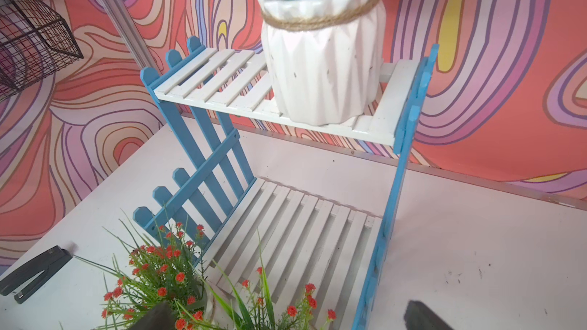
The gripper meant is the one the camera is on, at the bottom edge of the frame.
Prompt: How big is the gap between the gripper tips and the rack at pixel 322,244, in centimeters? Leave out the unit.
Response: 34.7

